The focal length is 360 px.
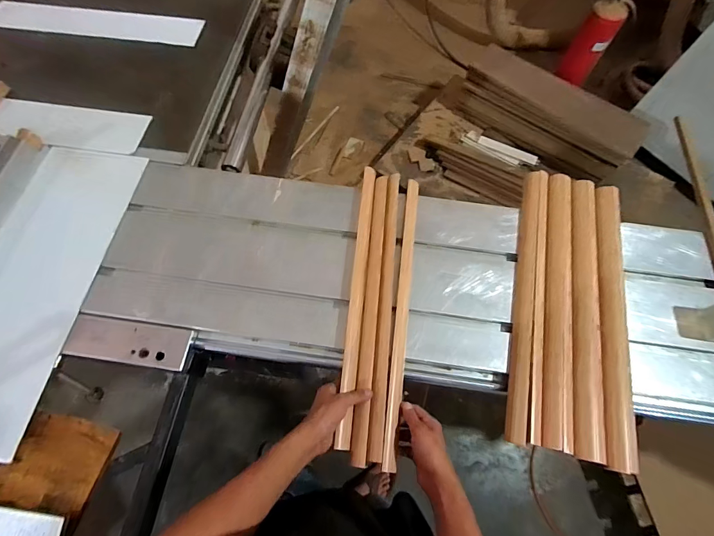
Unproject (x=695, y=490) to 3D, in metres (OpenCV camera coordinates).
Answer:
(1.197, 0.784, 1.286)

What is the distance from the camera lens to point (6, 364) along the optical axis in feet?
2.08

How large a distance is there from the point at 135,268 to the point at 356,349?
0.46 m

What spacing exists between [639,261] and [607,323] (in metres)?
0.20

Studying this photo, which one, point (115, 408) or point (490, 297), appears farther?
point (115, 408)

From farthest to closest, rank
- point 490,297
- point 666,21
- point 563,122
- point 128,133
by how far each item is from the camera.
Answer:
point 666,21
point 563,122
point 128,133
point 490,297

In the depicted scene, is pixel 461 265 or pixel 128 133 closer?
pixel 461 265

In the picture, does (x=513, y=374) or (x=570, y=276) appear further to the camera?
(x=570, y=276)

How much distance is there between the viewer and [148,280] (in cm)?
70.0

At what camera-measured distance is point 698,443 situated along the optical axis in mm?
1284

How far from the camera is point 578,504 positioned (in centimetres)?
129.1

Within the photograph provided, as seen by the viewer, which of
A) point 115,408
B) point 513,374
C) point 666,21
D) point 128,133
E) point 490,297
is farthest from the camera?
point 666,21

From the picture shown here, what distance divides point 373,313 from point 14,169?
808 mm

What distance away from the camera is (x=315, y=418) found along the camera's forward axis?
1.770ft

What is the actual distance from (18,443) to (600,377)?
0.97m

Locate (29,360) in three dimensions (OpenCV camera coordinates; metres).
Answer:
(-0.571, 0.162, 0.634)

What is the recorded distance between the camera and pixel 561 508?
4.184 ft

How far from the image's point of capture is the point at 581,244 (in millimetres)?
736

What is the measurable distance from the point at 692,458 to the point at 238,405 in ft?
5.44

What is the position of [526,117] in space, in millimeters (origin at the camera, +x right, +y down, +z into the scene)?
(798, -710, 1718)

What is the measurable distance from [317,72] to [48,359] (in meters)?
0.87

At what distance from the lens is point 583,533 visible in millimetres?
1253

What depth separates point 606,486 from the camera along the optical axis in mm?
1270
